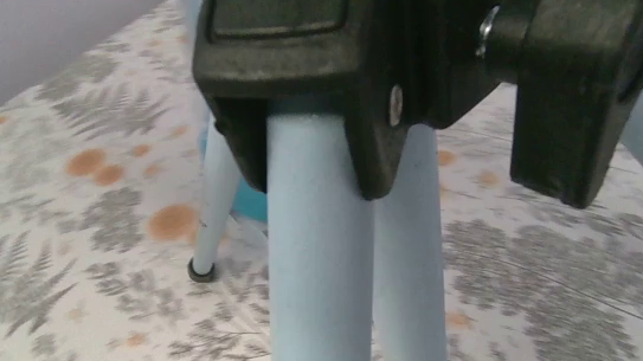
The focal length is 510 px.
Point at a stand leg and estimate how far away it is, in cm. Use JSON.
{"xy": [317, 207], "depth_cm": 5.8}
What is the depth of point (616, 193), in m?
0.36
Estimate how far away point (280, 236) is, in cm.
5.9
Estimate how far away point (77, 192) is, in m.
0.47
